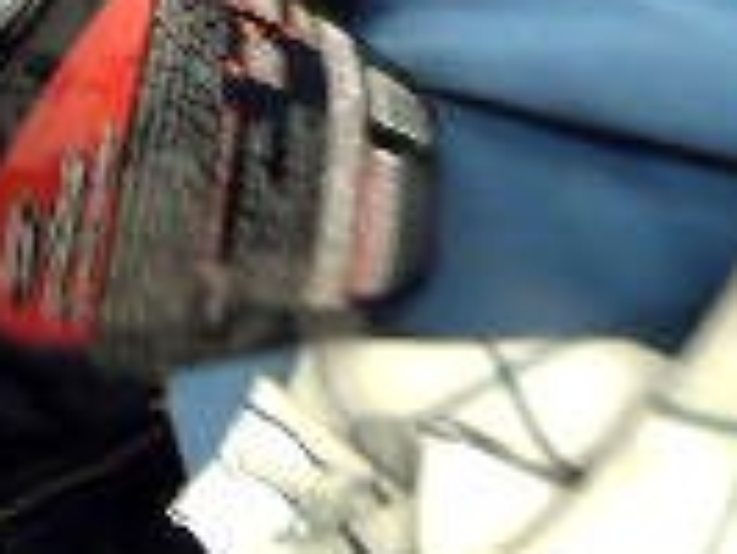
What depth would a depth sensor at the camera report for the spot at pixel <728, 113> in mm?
73 mm.
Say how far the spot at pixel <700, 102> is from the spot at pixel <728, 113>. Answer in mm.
7 mm.
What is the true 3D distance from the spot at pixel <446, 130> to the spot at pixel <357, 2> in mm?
78 mm.
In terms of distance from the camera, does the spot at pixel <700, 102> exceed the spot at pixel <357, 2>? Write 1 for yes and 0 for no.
0
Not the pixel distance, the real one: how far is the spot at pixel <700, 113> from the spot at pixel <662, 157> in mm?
15 mm.
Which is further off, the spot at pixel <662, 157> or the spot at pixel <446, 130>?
The spot at pixel <446, 130>.
